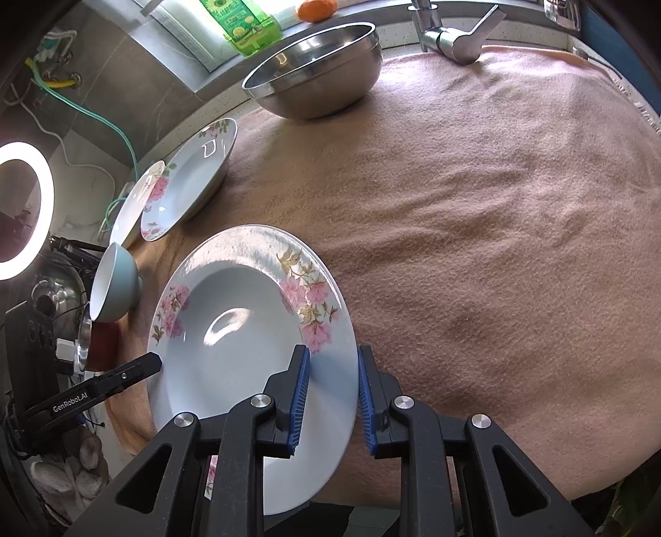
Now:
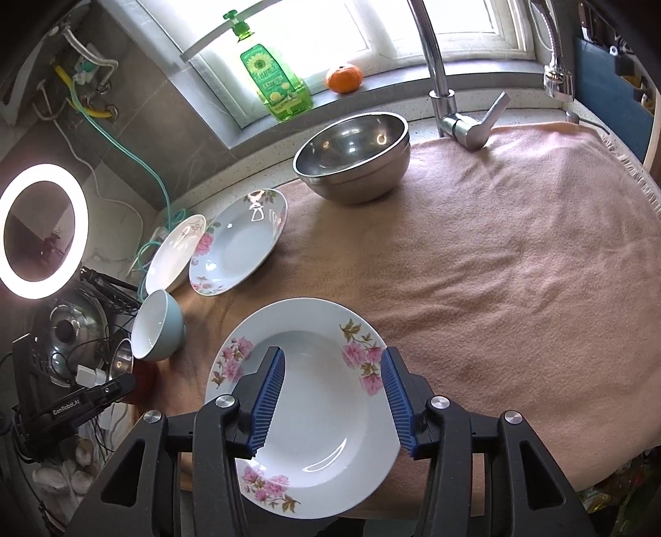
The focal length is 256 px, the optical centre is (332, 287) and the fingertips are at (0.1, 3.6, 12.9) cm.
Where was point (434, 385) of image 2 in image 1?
[411, 343]
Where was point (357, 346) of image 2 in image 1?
[296, 282]
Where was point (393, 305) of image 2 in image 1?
[355, 229]
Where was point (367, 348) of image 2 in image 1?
[308, 283]
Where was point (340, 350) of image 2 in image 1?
[278, 290]
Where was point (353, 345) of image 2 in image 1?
[291, 281]
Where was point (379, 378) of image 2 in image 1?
[325, 329]
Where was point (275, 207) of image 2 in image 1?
[227, 135]
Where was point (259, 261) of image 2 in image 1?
[200, 193]
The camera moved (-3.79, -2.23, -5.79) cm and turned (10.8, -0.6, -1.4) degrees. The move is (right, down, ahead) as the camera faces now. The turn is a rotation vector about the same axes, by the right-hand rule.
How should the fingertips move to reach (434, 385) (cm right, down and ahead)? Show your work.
Same point in image 1: (411, 343)
Lens distortion: too large to triangulate
Estimated depth ≈ 17.8 cm
Right of the camera ≈ 8.0 cm
Down from the camera ≈ 7.7 cm
Offset = (right, down, depth) - fingertips = (8.0, 7.7, 17.8) - (0.1, 3.6, 12.9) = (7.9, 4.1, 4.9) cm
If I closed now, would that point be between the fingertips? no
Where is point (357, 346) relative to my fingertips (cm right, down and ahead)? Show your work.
Same point in image 1: (296, 282)
Lens distortion: small
Corrected for the turn = (296, 282) rotated by (-10.8, 0.6, 1.4) degrees = (298, 330)
Disparity in x = 298 - 357 = -59 px
Pixels from centre = 298 - 332 = -34 px
Depth = (focal length * move right - pixels from centre * move ahead) / disparity = (256 * (-3.79) - (-34) * (-5.79)) / (-59) = (-970.24 - 196.86) / (-59) = -1167.1 / (-59) = 19.8 cm
Right of the camera ≈ 2.1 cm
Down from the camera ≈ 4.7 cm
Offset = (right, down, depth) - fingertips = (2.1, 4.7, 19.8) - (0.1, 3.6, 12.9) = (2.0, 1.1, 6.9) cm
If I closed now, would that point be between the fingertips? no
